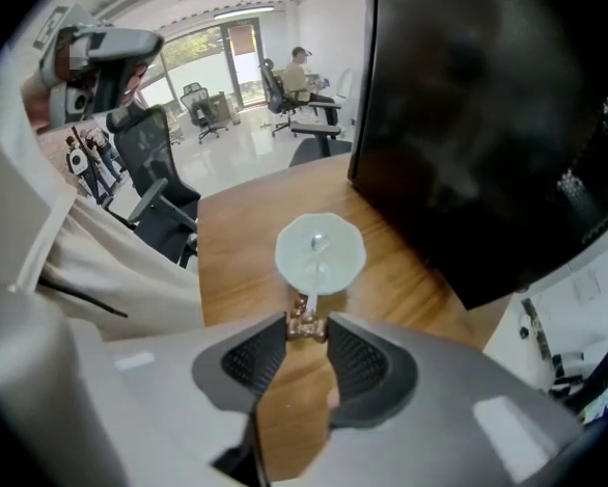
From the camera's point of view, is the spot at x=279, y=129 or the spot at x=380, y=106 farther away?

the spot at x=279, y=129

What's the range from the camera to the spot at x=337, y=199?

about 33.9 cm

hey which is further back, the spot at x=323, y=225 or the spot at x=268, y=255

the spot at x=268, y=255

the depth at the spot at x=295, y=337?

about 10.9 cm

Find the depth of the spot at x=412, y=256.

about 25.4 cm

how far is the spot at x=323, y=225 from the spot at x=337, y=199 in real life

about 15.8 cm

